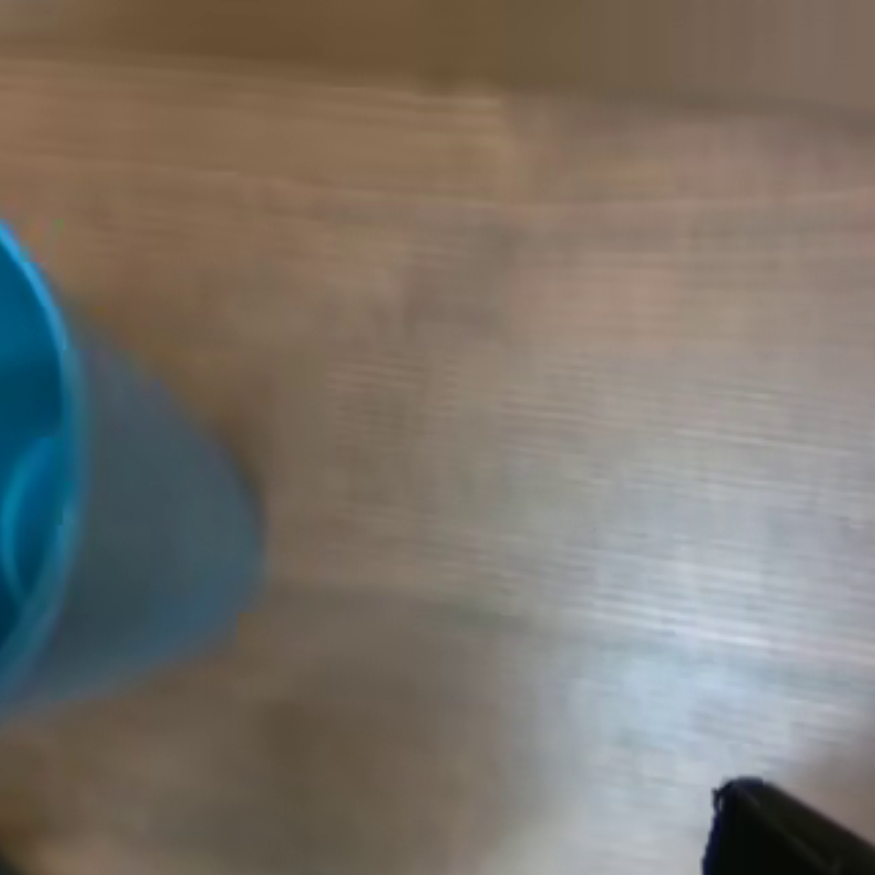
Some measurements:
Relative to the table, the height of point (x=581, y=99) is 0.0 inches.
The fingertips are 7.1 inches off the table.
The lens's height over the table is 10.9 inches.
